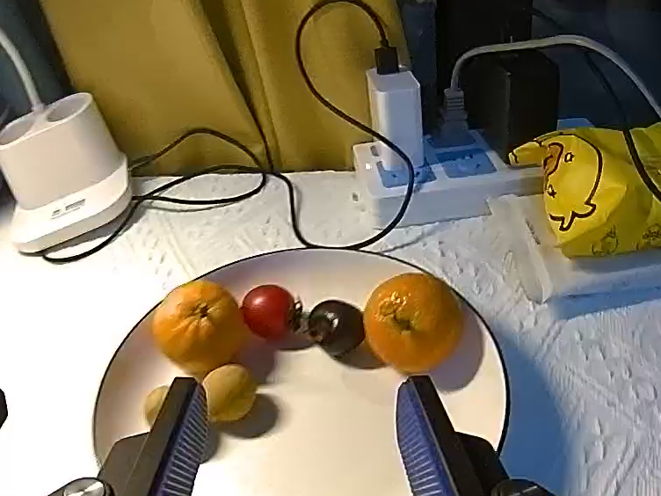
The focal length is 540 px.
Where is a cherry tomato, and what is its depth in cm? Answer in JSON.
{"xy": [272, 310], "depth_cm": 26.1}
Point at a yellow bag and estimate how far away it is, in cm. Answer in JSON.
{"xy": [599, 207], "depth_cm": 24.9}
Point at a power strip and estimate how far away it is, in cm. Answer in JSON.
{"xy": [457, 178], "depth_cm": 33.2}
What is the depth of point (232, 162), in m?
0.433
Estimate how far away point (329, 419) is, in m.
0.232
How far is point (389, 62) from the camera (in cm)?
33.2
